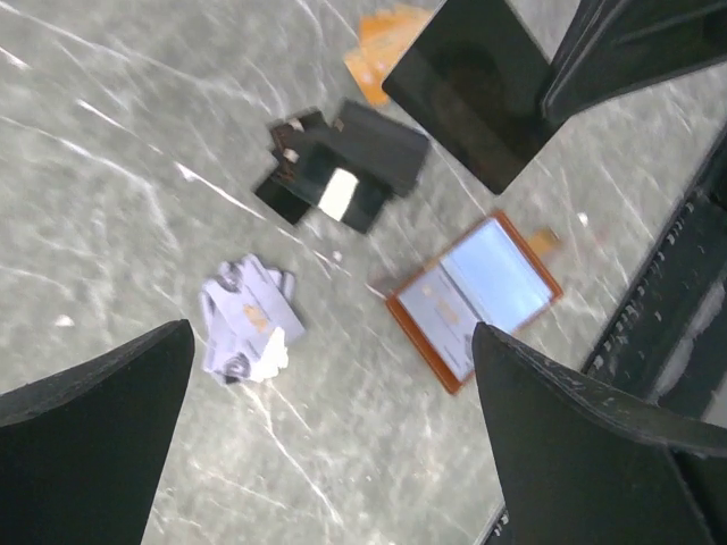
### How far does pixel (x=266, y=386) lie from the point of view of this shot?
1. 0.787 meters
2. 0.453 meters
2

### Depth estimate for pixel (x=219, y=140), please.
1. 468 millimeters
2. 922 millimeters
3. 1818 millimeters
1

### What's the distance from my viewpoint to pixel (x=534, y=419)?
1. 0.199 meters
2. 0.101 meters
2

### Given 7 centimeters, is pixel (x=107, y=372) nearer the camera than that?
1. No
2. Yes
1

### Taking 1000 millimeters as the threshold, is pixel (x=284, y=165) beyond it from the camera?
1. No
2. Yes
1

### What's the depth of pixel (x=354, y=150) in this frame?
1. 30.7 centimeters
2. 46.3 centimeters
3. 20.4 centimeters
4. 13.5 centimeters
2

